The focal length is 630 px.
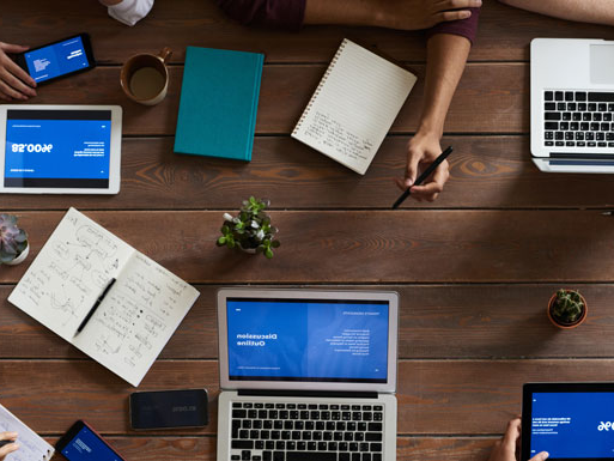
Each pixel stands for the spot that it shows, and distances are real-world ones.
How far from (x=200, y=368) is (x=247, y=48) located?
82cm

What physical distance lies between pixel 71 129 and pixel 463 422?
121 centimetres

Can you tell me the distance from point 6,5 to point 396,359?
1354 millimetres

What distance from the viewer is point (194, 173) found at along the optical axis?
161cm

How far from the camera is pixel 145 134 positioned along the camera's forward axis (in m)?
1.62

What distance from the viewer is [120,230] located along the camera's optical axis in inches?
63.1

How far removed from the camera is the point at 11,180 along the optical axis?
161cm

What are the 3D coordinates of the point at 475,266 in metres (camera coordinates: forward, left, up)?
(1.56, -0.42, -0.09)

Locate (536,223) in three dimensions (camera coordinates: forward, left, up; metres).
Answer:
(1.56, -0.57, 0.02)

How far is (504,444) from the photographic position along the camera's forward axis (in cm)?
144

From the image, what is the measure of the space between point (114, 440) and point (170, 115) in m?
0.82

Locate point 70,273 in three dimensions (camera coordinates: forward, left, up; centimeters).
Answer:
(159, 59, -11)

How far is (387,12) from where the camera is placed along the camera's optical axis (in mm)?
1585

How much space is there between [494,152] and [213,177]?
28.0 inches

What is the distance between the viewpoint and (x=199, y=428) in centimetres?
155

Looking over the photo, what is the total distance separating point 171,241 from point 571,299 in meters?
0.97

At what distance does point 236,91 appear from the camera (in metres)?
1.61

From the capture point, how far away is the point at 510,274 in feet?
5.10
